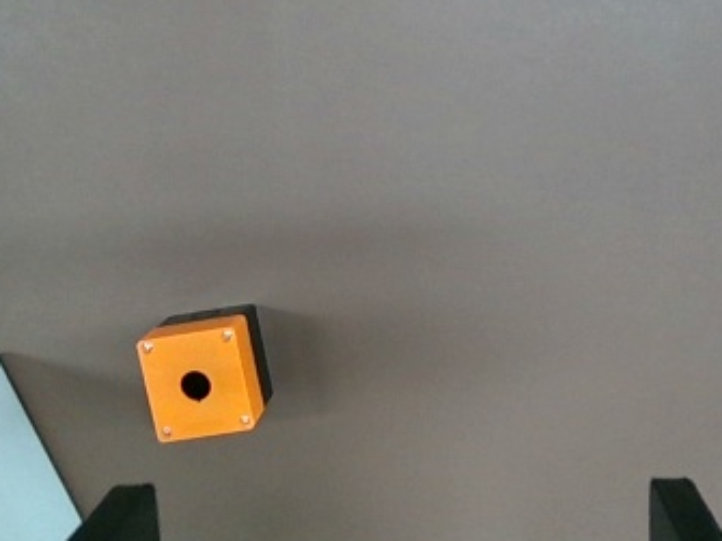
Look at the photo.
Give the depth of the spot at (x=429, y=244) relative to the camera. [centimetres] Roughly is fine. 64
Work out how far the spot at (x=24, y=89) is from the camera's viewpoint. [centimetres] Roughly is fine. 65
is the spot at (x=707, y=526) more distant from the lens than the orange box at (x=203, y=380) No
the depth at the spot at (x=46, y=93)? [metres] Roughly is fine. 0.65
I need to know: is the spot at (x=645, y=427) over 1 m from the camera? No
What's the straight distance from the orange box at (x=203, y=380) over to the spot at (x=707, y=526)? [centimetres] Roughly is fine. 53
